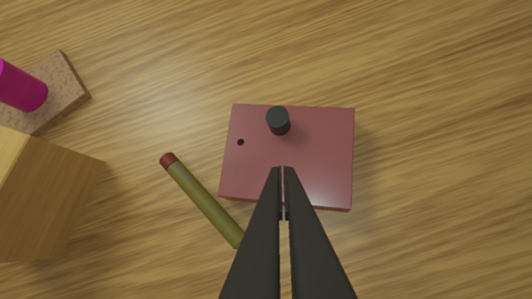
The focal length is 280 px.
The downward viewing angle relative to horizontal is 71°.
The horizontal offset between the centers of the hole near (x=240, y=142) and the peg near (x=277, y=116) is 3 cm.
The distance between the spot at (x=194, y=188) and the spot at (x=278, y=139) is 7 cm.
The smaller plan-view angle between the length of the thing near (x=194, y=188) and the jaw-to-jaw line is 45°.
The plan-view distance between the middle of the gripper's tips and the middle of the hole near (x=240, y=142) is 4 cm.
